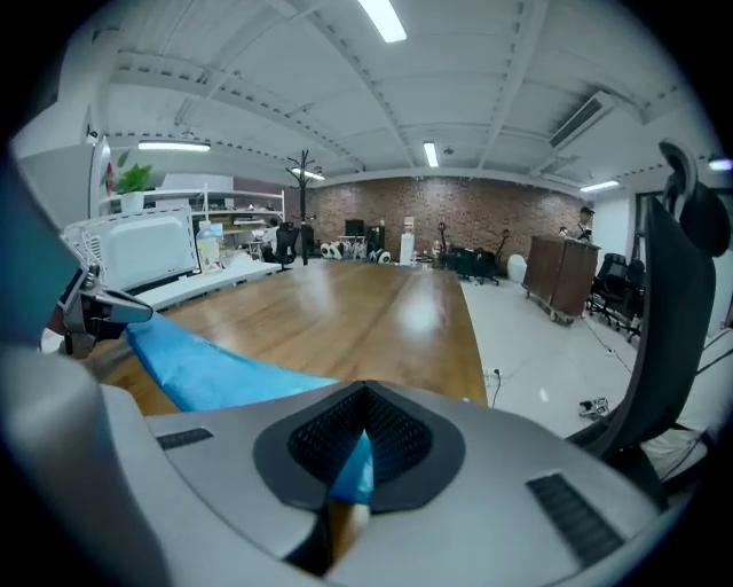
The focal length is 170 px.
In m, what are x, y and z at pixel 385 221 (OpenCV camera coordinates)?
(0.568, -1.996, 4.569)

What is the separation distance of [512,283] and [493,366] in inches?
117.97

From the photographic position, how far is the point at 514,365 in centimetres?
102.9

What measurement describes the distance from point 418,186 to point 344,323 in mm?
4884

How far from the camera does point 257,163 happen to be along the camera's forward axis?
302.3cm

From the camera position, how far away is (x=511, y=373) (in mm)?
961

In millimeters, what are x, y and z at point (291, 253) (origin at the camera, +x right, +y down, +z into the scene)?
(-1423, -772, 3158)

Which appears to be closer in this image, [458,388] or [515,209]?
[458,388]

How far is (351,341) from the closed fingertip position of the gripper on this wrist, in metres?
0.12

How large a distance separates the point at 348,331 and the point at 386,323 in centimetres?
6.1

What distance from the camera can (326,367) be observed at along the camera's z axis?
176mm

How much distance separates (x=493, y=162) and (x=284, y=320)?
5.00 m

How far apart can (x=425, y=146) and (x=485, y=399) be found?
3574 millimetres

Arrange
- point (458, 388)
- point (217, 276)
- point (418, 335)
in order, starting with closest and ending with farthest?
point (458, 388) < point (418, 335) < point (217, 276)

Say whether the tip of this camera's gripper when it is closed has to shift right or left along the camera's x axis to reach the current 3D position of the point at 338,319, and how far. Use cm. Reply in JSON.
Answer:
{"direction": "left", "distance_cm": 3.6}

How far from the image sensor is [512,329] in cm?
147.8

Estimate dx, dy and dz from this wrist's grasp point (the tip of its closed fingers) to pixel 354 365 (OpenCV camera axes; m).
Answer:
(-0.004, 0.025, 0.075)

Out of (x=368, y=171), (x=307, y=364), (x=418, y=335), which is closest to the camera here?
(x=307, y=364)

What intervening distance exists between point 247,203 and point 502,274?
270.35 inches

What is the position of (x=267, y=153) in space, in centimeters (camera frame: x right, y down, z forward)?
(-221.7, -320.3, 297.4)

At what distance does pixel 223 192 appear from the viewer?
8.223 ft

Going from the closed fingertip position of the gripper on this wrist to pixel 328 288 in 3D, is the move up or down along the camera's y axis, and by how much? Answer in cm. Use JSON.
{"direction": "up", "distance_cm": 6.7}

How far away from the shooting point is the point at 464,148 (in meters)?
2.64

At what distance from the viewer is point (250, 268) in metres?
0.53

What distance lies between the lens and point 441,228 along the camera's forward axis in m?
3.23

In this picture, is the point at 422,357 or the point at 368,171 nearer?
the point at 422,357

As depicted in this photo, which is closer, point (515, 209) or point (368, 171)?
point (515, 209)
